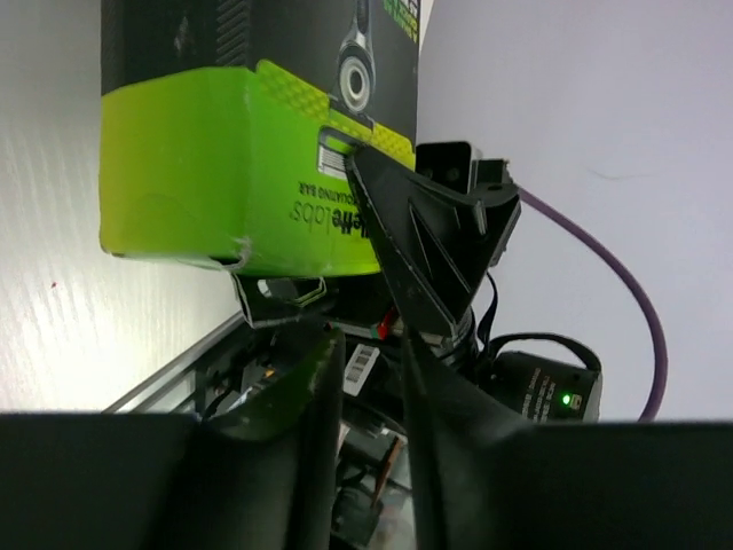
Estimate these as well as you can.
(1) does the camera sit more than 0.05 meters from point (152, 230)
Solution: yes
(2) How far away does point (707, 383) sit from the point where this was shot? (Unit: m)
Solution: 0.571 meters
(3) Depth reading at point (515, 159)? (Unit: m)
Solution: 0.555 meters
(4) When you look at this picture and think about how far things are from the camera, which would you say is nearer, point (237, 138) or point (23, 128)?
Solution: point (237, 138)
